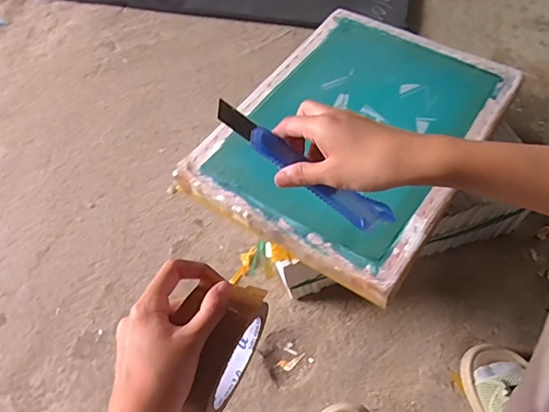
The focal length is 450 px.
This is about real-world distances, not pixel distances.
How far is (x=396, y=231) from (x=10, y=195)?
72.2 cm

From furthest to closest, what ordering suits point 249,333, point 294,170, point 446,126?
1. point 446,126
2. point 249,333
3. point 294,170

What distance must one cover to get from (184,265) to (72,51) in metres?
0.950

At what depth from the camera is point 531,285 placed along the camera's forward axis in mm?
701

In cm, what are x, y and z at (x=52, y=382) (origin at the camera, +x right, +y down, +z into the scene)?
(-33.5, 26.8, 70.1)

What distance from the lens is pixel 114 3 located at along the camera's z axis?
1175 mm

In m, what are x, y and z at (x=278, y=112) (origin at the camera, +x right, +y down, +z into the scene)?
(0.007, -0.147, 0.728)

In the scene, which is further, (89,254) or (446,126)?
(89,254)

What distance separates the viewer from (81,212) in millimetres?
858

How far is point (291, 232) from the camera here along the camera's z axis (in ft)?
1.965

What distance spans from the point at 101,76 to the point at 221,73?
0.862ft

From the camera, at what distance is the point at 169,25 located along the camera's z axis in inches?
43.95

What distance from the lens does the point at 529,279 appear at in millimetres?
709

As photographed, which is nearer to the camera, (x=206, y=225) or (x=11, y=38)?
(x=206, y=225)

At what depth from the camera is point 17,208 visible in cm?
87.2

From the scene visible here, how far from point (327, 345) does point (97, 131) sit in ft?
2.084

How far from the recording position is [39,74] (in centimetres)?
106.7

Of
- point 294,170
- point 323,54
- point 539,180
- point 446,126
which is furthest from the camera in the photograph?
point 323,54

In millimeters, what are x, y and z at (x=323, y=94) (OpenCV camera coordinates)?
(80, -179, 737)

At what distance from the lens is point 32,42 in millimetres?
1127

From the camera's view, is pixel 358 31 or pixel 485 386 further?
pixel 358 31

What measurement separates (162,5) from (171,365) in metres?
1.087

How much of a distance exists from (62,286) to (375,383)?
1.759 ft
